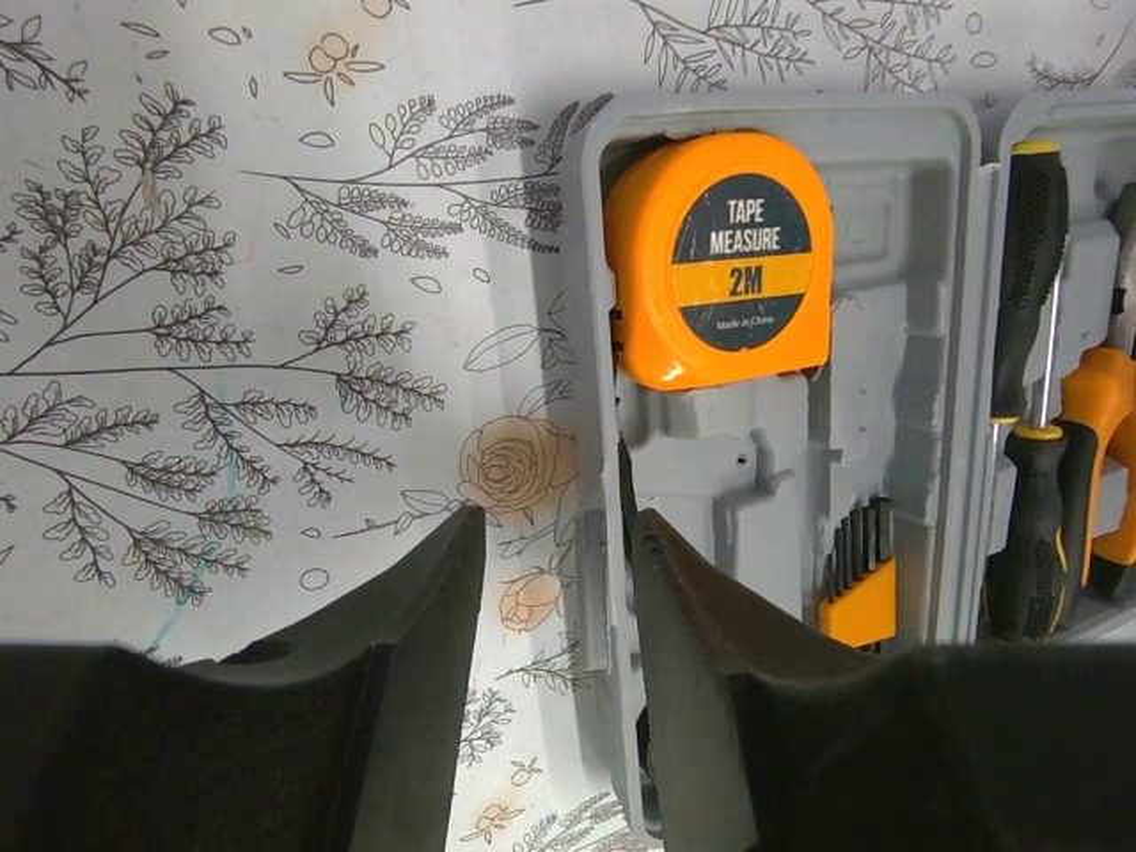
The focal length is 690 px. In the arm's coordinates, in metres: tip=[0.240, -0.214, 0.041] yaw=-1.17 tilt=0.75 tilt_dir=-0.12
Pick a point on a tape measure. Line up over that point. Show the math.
Tape measure: at (719, 220)
Going straight down, the gripper lands at: (503, 479)
Gap right in the picture ~ 0.042 m
Gap up in the picture ~ 0.064 m
Picture right, in the arm's axes = (cos(yaw), sin(yaw)) = (cos(-1.17), sin(-1.17)) = (0.390, -0.921)
Picture up, in the arm's axes = (-sin(yaw), cos(yaw)) = (0.921, 0.390)
Move = gap right * picture right + gap up * picture up = 0.042 * (0.390, -0.921) + 0.064 * (0.921, 0.390) = (0.075, -0.014) m
New position = tip + move = (0.240, -0.214) + (0.075, -0.014) = (0.315, -0.228) m
Length of the move = sqrt(0.075**2 + (-0.014)**2) = 0.076 m
Lined up already (within 0.02 m)? 0.076 >= 0.02, so no
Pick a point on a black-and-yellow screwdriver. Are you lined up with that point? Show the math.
Black-and-yellow screwdriver: at (1026, 572)
Going straight down, the gripper lands at: (503, 479)
Gap right in the picture ~ 0.183 m
Gap up in the picture ~ -0.050 m
Picture right, in the arm's axes = (cos(yaw), sin(yaw)) = (cos(-1.17), sin(-1.17)) = (0.390, -0.921)
Picture up, in the arm's axes = (-sin(yaw), cos(yaw)) = (0.921, 0.390)
Move = gap right * picture right + gap up * picture up = 0.183 * (0.390, -0.921) + (-0.050) * (0.921, 0.390) = (0.025, -0.188) m
New position = tip + move = (0.240, -0.214) + (0.025, -0.188) = (0.265, -0.402) m
Length of the move = sqrt(0.025**2 + (-0.188)**2) = 0.190 m
Lined up (within 0.02 m)? 0.190 >= 0.02, so no
